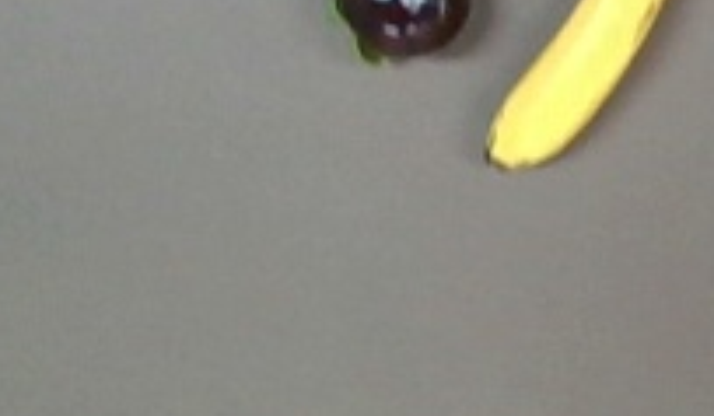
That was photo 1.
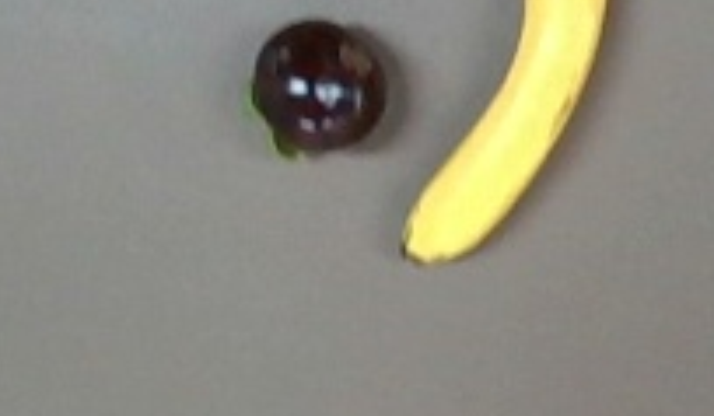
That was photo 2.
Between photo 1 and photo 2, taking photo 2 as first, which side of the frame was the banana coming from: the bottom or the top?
The bottom
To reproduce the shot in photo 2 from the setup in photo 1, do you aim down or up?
Up
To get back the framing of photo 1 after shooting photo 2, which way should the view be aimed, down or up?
Down
